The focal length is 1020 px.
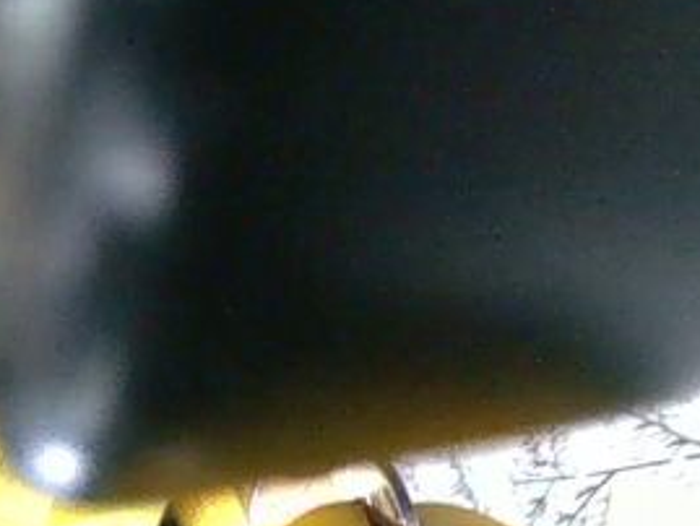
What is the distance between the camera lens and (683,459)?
131mm

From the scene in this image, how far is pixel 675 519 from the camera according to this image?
134 millimetres

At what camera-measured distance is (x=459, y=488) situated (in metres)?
0.188

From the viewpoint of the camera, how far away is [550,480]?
6.30 inches
